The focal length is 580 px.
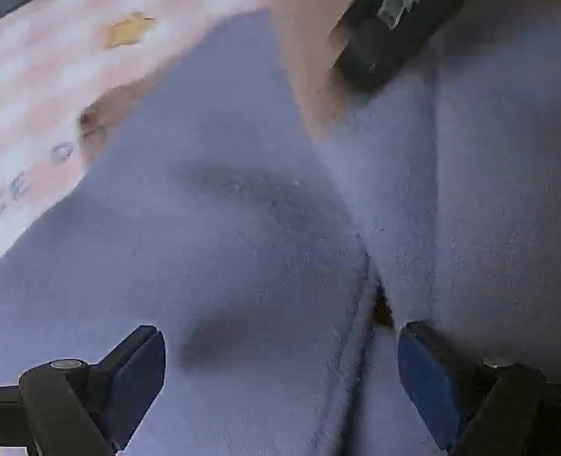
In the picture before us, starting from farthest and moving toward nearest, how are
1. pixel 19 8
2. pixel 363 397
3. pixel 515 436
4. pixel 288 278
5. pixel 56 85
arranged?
pixel 19 8
pixel 56 85
pixel 288 278
pixel 363 397
pixel 515 436

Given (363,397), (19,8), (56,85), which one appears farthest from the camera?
(19,8)

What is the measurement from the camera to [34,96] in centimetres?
34.5

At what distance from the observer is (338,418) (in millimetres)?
148

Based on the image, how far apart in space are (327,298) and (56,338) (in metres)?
0.090

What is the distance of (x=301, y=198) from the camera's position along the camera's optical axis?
193 millimetres

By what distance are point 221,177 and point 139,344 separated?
3.60 inches

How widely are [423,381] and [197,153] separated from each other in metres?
0.134

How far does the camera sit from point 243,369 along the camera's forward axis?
16.2 centimetres

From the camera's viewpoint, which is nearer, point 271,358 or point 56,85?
point 271,358

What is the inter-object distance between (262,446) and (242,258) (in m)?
0.060

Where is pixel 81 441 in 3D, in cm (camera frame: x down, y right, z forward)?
(3.0, -2.8, 7.5)

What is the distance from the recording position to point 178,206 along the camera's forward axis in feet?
0.668

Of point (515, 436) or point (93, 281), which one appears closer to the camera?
point (515, 436)

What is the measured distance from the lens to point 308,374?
15.7cm

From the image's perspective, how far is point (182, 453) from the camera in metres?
0.154

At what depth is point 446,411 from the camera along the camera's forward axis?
0.103 meters

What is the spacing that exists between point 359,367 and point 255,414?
0.102ft

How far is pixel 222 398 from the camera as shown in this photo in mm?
159

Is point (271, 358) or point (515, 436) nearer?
point (515, 436)

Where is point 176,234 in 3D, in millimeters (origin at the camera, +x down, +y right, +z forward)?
(2, -35, 196)

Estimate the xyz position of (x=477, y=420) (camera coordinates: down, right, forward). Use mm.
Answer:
(29, 29, 81)
